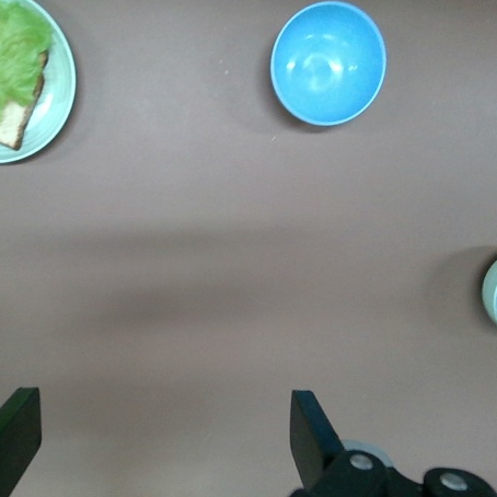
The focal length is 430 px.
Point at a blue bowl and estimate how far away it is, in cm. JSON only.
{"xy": [327, 58], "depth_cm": 51.9}
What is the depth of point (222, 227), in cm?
55.7
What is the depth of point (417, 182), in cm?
56.3
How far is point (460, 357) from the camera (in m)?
0.615
